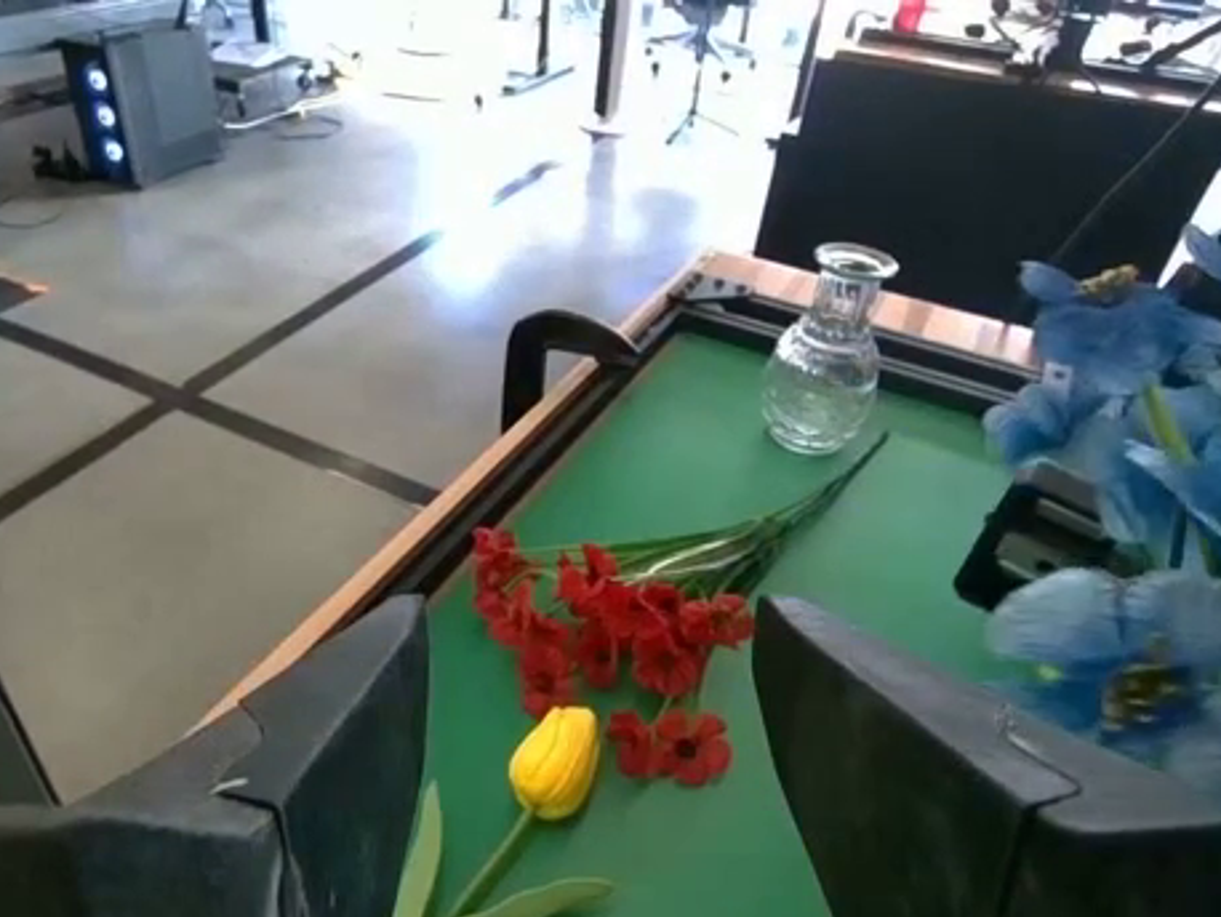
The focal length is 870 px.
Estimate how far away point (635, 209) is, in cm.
331.8
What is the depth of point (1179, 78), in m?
1.630
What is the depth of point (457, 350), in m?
2.407
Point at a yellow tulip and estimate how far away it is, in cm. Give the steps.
Pixel: (555, 761)
Opposite edges: (555, 707), (555, 819)
Apparent span = 819 − 707 = 112 px
Physical span ≈ 4.7 cm
Depth = focal length × physical span ÷ apparent span = 870 × 4.7 ÷ 112 = 36.5 cm
